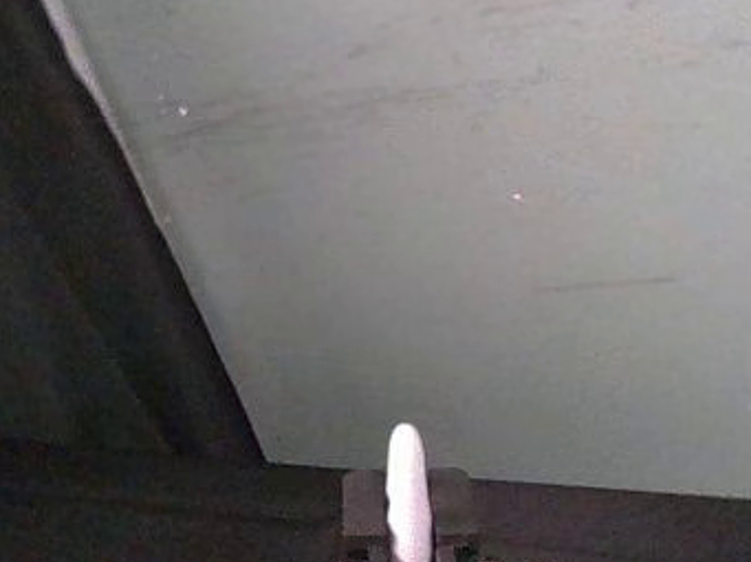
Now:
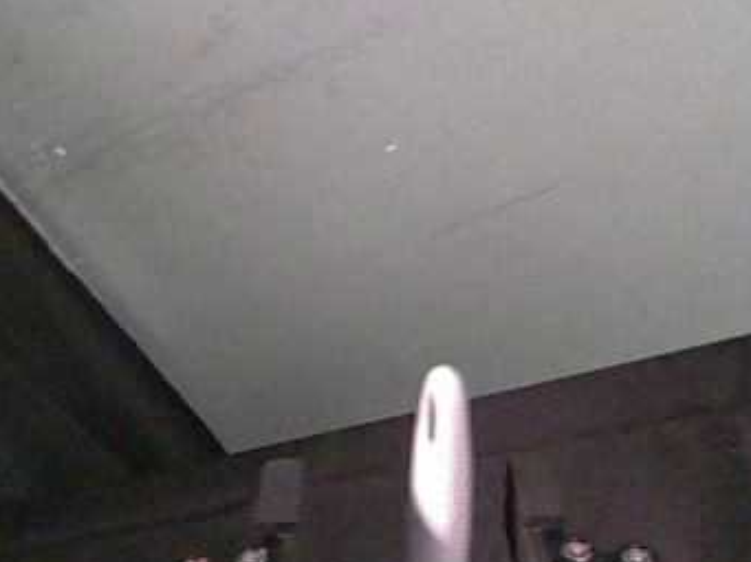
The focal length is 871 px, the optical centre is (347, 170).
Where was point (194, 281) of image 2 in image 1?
[276, 270]
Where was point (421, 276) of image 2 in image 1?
[507, 329]
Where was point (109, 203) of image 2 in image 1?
[215, 174]
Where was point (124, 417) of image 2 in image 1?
[171, 383]
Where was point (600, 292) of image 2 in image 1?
[686, 394]
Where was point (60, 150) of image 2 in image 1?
[182, 110]
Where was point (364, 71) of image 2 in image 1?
[513, 116]
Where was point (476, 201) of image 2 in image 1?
[587, 272]
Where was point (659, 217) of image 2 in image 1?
out of view
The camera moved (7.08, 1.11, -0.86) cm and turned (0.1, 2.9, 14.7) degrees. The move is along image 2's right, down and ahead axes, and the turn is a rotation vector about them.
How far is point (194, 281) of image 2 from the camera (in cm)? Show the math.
In image 1: (276, 270)
Lens distortion: small
Without the rotation = (276, 270) rotated by (-0.1, -2.9, -14.7) degrees = (260, 292)
Parallax in x = 260 − 194 = 66 px
Pixels from centre = 260 − 347 = -87 px
Depth = (focal length × move right − pixels from centre × move ahead) / parallax = (871 × 7.08 − (-87) × (-0.86)) / 66 = (6166.68 − 74.82) / 66 = 6091.86 / 66 = 92.3 cm
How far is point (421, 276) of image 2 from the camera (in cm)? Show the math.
In image 1: (507, 329)
Lens distortion: small
Without the rotation = (507, 329) rotated by (-0.1, -2.9, -14.7) degrees = (497, 289)
Parallax in x = 497 − 421 = 76 px
Pixels from centre = 497 − 347 = 150 px
Depth = (focal length × move right − pixels from centre × move ahead) / parallax = (871 × 7.08 − 150 × (-0.86)) / 76 = (6166.68 − (-129)) / 76 = 6295.68 / 76 = 82.8 cm
